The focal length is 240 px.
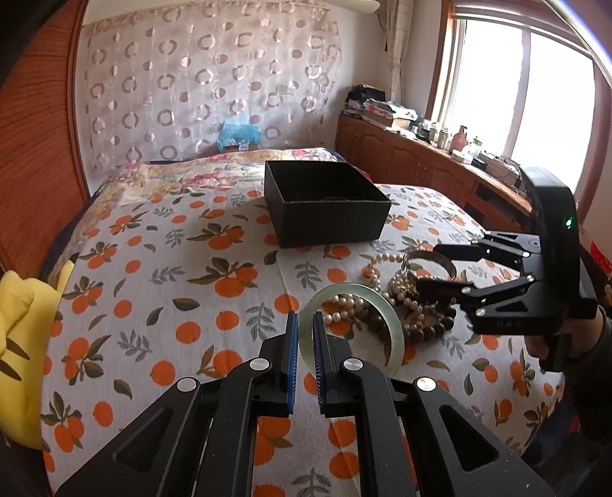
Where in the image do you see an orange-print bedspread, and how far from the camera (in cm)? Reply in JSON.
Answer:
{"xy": [153, 306], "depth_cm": 17.7}

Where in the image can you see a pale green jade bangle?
(394, 325)

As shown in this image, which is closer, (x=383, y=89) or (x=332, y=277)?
(x=332, y=277)

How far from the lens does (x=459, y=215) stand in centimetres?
40.6

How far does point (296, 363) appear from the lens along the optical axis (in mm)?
86

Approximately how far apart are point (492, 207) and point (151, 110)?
2.493 m

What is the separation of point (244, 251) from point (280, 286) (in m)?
0.062

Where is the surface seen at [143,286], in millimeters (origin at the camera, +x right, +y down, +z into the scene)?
(-159, 26, 191)

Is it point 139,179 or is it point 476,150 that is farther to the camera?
point 476,150

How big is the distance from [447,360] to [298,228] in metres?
0.197

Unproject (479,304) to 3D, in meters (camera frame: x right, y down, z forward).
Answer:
(0.131, 0.034, 0.140)

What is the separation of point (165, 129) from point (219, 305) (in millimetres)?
2028

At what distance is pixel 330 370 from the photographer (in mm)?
78

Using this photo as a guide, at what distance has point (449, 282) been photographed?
0.556ft

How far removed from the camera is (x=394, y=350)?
13.4 centimetres

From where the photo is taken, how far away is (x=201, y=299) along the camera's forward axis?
19.2 centimetres

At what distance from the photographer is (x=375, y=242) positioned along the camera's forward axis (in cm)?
28.6

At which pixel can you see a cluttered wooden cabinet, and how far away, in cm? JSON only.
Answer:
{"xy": [421, 161], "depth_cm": 136.6}

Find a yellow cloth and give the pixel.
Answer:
(19, 337)

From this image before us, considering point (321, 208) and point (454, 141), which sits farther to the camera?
point (454, 141)

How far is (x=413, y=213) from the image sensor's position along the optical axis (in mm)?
369
